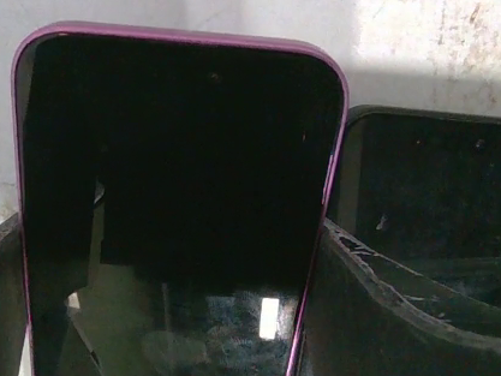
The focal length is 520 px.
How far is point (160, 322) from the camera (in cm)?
13.5
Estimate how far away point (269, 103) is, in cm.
11.1
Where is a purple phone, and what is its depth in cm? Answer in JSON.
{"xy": [182, 124], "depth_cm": 11.2}
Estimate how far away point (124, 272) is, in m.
0.127
